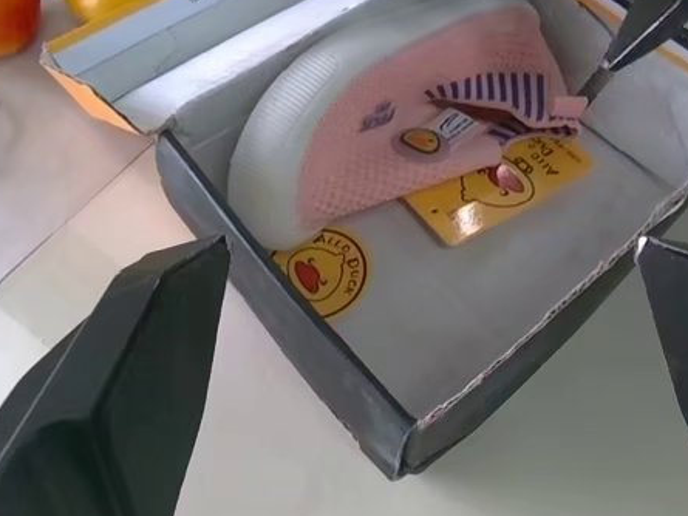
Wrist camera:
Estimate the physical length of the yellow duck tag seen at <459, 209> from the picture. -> 7.9 centimeters.
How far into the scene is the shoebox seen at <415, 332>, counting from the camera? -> 23.6 centimeters.
